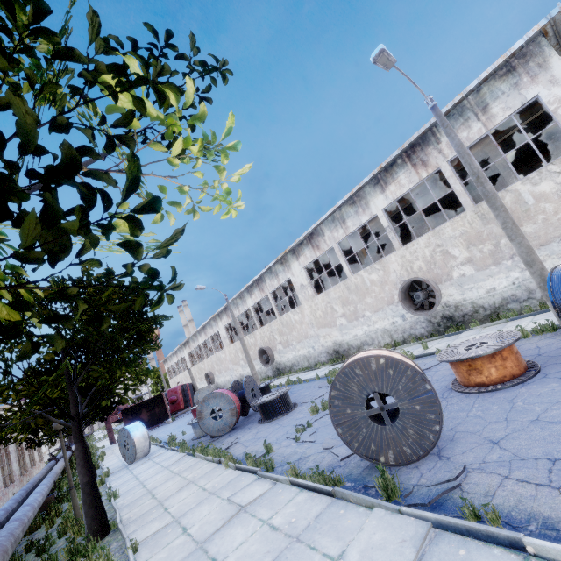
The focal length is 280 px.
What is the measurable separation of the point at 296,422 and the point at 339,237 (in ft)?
42.0

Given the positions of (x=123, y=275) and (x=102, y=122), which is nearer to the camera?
(x=102, y=122)

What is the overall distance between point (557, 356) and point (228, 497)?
29.4 feet

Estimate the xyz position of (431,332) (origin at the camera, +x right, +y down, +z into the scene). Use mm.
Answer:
(8621, 2974, 15992)

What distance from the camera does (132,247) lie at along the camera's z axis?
1.90 meters

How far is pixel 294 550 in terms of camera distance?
169 inches

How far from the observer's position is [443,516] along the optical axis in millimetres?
3592

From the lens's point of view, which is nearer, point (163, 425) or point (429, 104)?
point (429, 104)

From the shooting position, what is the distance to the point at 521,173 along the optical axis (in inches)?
915

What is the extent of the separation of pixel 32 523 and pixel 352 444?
15202 mm

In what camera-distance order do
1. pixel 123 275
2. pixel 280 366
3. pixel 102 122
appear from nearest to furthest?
pixel 102 122, pixel 123 275, pixel 280 366

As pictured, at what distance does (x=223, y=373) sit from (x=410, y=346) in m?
29.6

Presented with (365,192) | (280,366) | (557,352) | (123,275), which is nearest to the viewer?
(123,275)

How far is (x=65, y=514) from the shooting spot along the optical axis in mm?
10711

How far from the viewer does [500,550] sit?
304cm

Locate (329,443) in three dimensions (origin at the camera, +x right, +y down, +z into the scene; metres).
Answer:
(1.30, 4.35, 7.51)

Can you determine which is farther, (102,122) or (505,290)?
(505,290)

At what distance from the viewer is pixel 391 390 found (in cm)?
542

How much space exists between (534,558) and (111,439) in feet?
124

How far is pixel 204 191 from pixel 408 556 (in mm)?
4846

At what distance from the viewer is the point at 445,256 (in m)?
14.7

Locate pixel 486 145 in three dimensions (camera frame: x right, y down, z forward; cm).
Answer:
(1072, -699, 1457)

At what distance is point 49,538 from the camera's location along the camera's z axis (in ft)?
30.4
